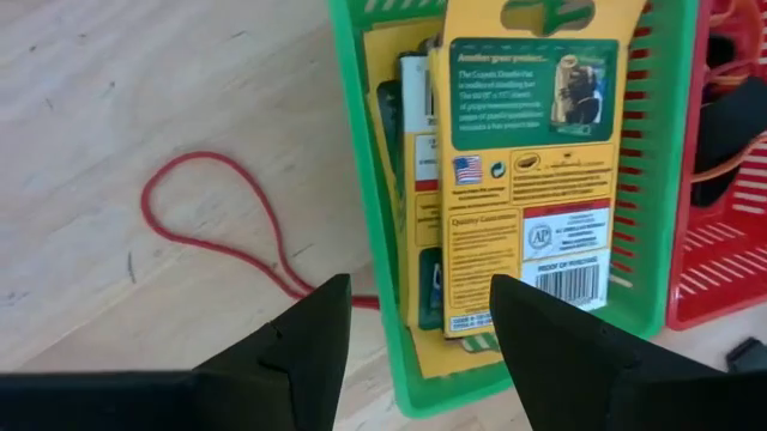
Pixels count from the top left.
How do I get my jaws over to the green label at [531, 84]? Need all three directions. In inches, please.
Right: 1.4 inches, up: 2.1 inches, forward: 1.4 inches.
Right or left: which way to slide the gripper toward the red basket at [717, 279]?
Right.
After a 1.3 inches push forward along its pointing axis, is the end effector still shy of the red basket at [717, 279]? Yes or no?
Yes.
The green basket at [662, 46]: how do the jaws need to move on all three axes to get there (inches)?
Right: 3.1 inches, up: 2.6 inches, forward: 1.6 inches.
Lateral offset direction of the barcode at [571, 285] relative to the TCP: left or right?
Right.
